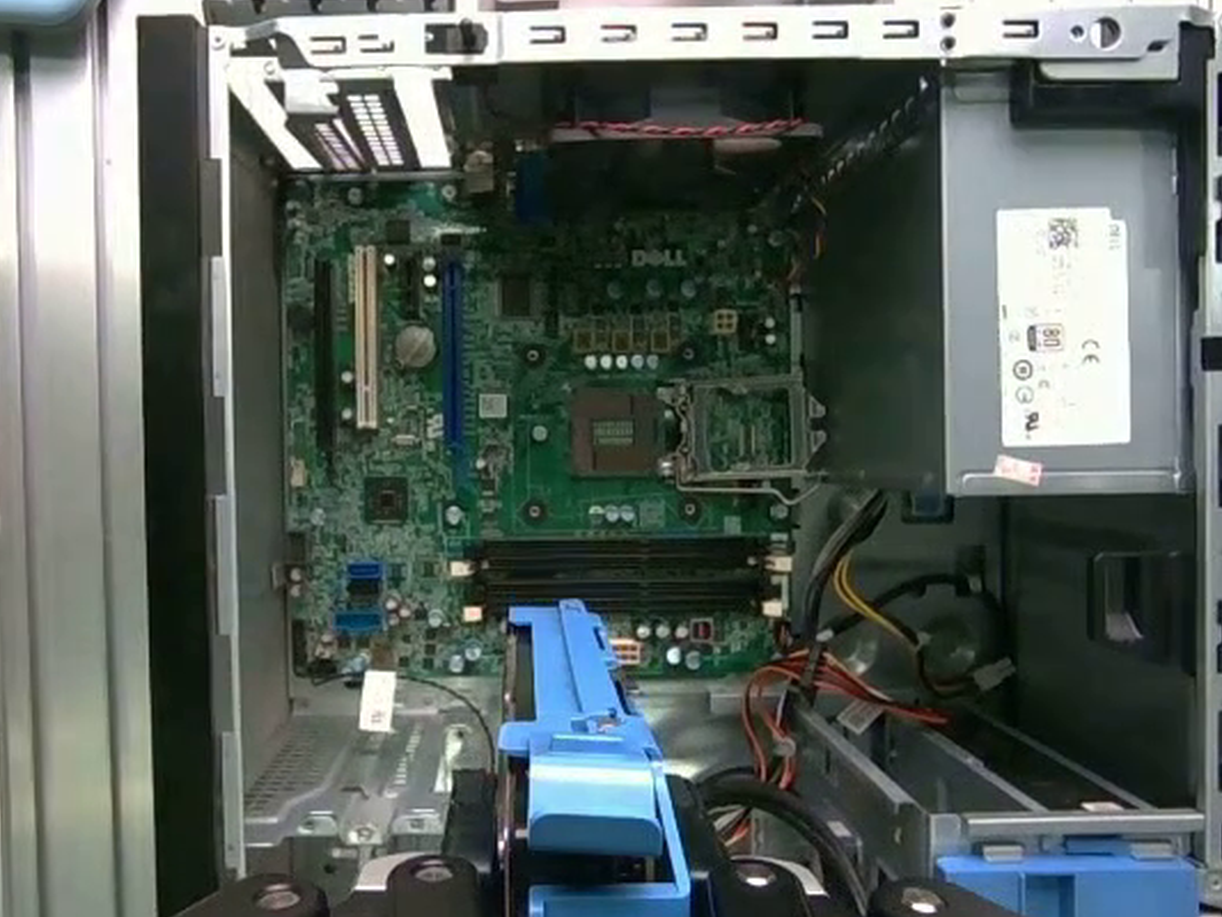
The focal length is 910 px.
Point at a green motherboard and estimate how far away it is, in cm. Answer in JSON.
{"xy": [539, 411], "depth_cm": 43.8}
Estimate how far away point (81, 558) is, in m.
0.459
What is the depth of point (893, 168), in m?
0.334
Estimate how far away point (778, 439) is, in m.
0.436
